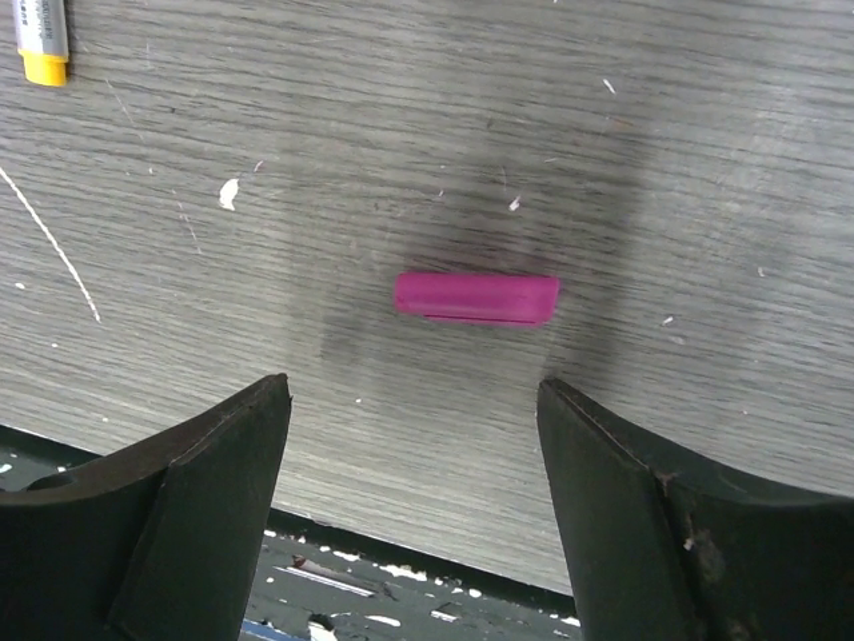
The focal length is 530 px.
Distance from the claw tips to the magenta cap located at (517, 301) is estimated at 4cm.
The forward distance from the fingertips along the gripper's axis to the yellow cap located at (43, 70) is 6cm.
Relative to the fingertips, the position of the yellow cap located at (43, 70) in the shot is higher.
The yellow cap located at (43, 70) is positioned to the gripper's left.
